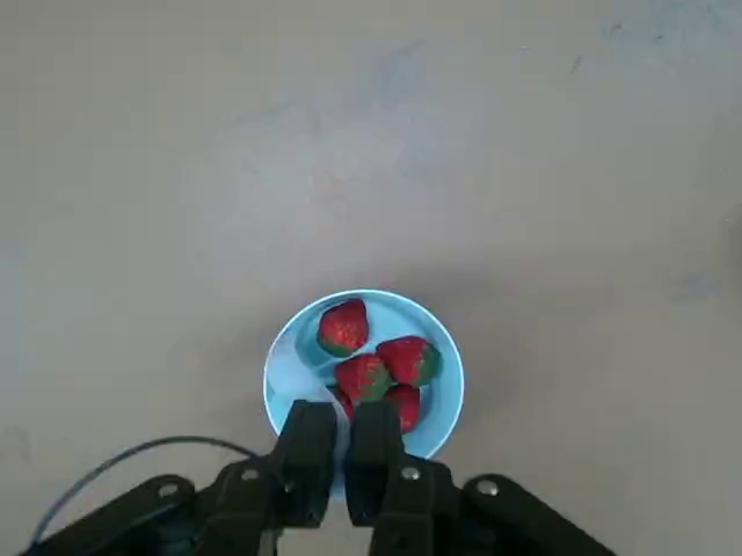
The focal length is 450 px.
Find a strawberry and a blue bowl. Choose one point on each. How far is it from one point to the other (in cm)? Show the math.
Strawberry: at (343, 324), depth ≈ 27.6 cm
Blue bowl: at (395, 315), depth ≈ 29.7 cm
Gap across the image ≈ 3.3 cm
Depth gap = 29.7 − 27.6 = 2.1 cm
Total distance = √(gap across the image² + depth gap²) = √(3.3² + 2.1²) = 3.9 cm
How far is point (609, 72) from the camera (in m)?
0.304
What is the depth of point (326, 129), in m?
0.296
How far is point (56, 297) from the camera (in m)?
0.297
